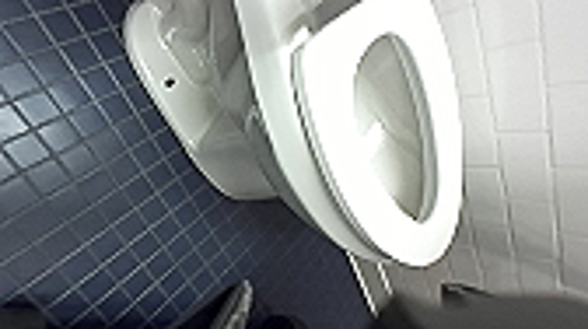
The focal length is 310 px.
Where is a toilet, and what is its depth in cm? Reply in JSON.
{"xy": [302, 85], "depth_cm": 33.6}
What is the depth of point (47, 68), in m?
0.52
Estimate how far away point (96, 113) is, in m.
0.57
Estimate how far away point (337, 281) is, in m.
1.03
